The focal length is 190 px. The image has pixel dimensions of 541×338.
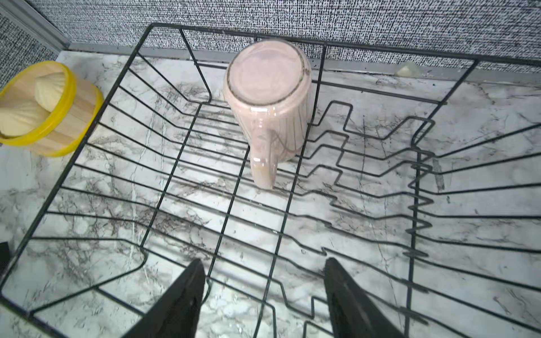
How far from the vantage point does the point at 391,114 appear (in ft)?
0.949

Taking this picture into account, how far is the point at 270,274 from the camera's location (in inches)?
9.83

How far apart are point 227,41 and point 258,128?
10.65 inches

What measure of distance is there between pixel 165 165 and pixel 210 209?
11.6 cm

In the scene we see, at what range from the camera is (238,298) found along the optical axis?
0.250m

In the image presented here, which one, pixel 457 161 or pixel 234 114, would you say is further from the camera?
pixel 457 161

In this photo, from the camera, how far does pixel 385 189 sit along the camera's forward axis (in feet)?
0.849

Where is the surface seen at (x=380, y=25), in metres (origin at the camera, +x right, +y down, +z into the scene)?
(0.170, -0.187, 0.273)

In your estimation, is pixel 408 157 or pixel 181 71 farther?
pixel 181 71

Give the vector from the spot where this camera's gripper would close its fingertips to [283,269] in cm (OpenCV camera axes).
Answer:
(2.6, 8.0, 15.5)

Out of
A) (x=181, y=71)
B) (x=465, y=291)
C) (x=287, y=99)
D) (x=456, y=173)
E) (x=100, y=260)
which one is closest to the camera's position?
(x=287, y=99)

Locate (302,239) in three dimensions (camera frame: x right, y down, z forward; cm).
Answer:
(5.3, 9.6, 25.7)

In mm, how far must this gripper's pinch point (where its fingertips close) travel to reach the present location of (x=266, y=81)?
143

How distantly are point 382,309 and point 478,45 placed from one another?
0.355m

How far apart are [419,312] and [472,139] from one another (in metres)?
0.225

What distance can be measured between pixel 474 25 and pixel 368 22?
129mm

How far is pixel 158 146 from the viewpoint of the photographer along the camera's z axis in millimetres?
348

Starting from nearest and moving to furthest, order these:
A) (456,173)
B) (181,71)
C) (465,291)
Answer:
(465,291) < (456,173) < (181,71)

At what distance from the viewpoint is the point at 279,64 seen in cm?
17.3

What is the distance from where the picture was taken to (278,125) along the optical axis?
0.570ft

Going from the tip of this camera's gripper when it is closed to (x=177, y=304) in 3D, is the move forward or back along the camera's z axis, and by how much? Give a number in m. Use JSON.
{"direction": "back", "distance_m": 0.026}

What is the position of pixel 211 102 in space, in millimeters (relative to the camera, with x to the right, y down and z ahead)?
(-100, -110, 362)

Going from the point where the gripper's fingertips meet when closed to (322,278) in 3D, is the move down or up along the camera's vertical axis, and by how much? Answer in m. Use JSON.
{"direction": "down", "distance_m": 0.086}

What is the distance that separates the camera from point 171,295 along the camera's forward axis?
70 millimetres

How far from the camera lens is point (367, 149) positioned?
0.912 feet

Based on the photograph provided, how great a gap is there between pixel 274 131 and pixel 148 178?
10.48 inches

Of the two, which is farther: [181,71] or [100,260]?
[181,71]
